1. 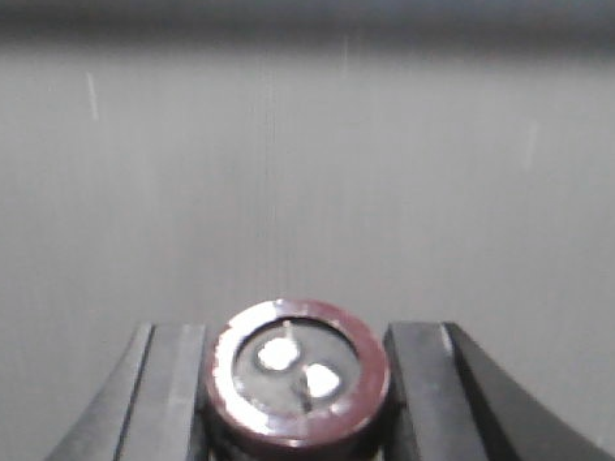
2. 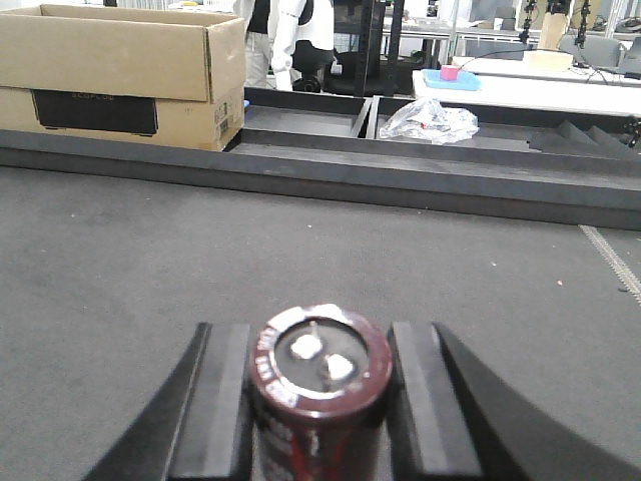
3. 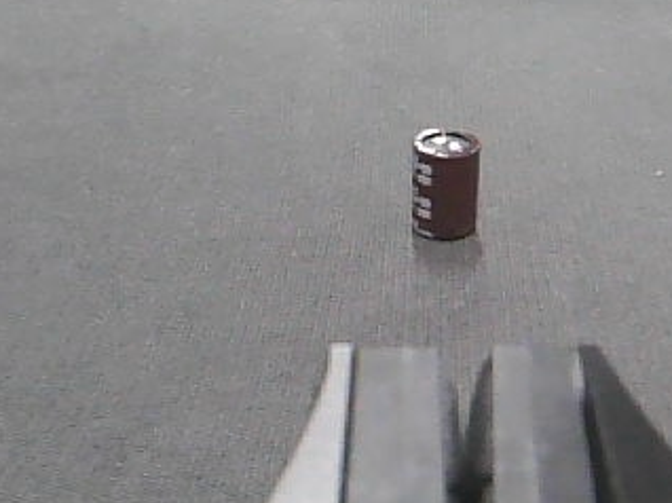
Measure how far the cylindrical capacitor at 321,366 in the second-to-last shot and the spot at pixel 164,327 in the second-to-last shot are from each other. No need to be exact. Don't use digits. Five hundred fifty-nine millimetres
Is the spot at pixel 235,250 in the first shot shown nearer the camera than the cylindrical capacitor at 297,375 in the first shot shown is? Nope
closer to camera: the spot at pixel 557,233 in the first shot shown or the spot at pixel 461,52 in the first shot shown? The spot at pixel 557,233 in the first shot shown
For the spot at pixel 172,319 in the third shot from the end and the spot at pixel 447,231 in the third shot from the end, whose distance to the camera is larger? The spot at pixel 447,231 in the third shot from the end
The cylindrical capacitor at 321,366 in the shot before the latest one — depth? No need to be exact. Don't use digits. Ninety-five millimetres
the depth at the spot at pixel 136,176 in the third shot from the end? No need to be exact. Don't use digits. Three hundred sixty-eight millimetres
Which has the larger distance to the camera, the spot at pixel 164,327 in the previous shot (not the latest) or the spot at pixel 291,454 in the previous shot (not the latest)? The spot at pixel 164,327 in the previous shot (not the latest)
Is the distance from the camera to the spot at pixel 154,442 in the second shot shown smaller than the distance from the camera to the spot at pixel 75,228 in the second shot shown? Yep
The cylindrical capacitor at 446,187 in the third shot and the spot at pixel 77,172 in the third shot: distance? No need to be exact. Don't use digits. One hundred eighty-two millimetres
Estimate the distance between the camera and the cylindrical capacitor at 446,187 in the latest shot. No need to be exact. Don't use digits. Four hundred forty-four millimetres
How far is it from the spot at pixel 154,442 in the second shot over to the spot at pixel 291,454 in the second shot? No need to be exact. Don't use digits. Twenty-nine millimetres
